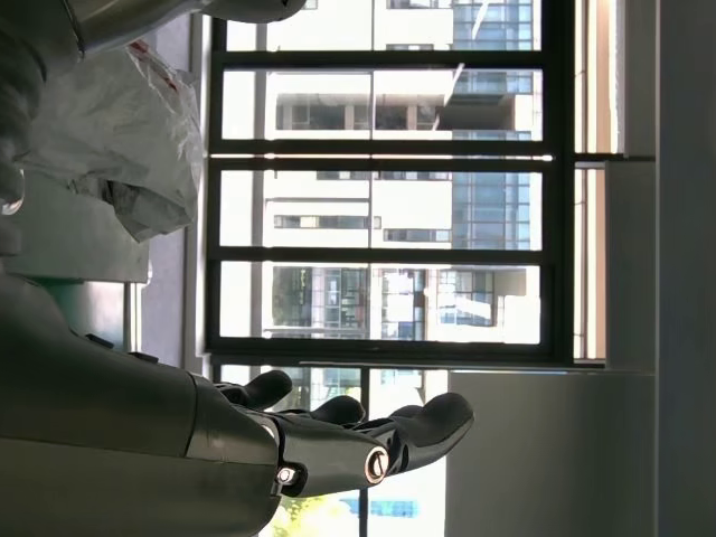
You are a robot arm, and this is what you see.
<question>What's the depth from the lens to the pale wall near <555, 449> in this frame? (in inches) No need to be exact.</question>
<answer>103 in</answer>
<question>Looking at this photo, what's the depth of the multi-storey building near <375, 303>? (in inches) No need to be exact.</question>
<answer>115 in</answer>
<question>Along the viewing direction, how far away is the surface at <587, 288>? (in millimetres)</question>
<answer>2844 mm</answer>
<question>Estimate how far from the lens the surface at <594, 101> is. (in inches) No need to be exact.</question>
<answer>113 in</answer>
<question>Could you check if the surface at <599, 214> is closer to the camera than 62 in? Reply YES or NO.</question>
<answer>NO</answer>
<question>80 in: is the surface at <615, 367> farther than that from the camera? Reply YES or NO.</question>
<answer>YES</answer>
